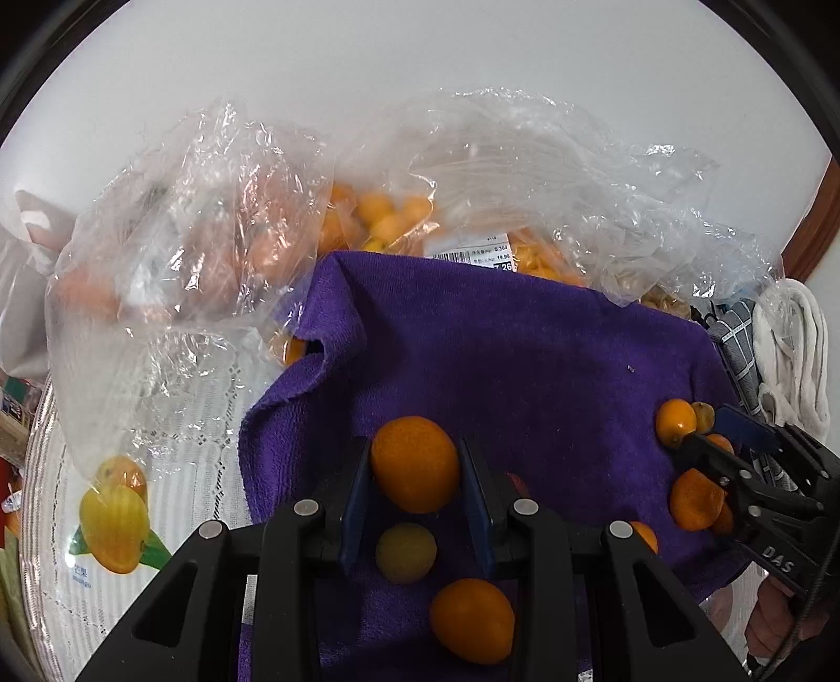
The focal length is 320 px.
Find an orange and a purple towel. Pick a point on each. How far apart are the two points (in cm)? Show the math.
Orange: at (415, 467), depth ≈ 10.4 cm
Purple towel: at (558, 377), depth ≈ 18.5 cm
Offset in the image plane ≈ 9.2 cm
Depth offset = 18.5 − 10.4 = 8.1 cm
Distance = √(offset in the image plane² + depth offset²) = √(9.2² + 8.1²) = 12.3 cm
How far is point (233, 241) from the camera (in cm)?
14.3
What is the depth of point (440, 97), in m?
0.169
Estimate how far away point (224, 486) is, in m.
0.123
